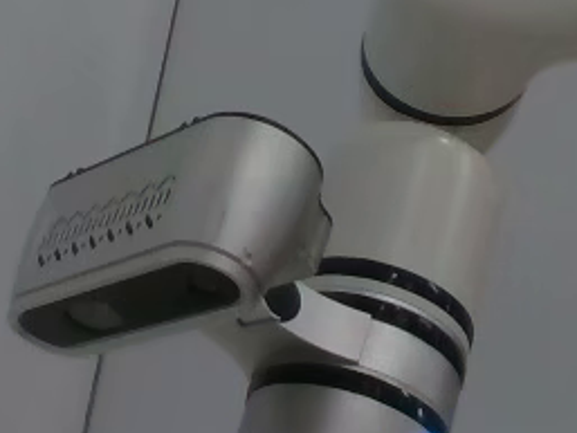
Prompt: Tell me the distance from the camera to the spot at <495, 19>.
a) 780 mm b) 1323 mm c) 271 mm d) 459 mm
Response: d

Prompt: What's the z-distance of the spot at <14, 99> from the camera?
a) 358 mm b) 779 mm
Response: b

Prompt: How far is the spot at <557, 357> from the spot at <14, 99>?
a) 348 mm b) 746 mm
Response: a

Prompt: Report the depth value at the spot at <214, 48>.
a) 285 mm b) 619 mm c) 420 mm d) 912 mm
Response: d

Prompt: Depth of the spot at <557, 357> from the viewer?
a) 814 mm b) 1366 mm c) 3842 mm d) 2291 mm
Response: a

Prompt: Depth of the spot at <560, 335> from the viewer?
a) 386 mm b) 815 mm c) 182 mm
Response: b

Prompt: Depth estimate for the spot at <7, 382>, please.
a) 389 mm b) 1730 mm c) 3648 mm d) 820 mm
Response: d

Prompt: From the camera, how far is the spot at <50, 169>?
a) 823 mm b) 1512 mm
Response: a

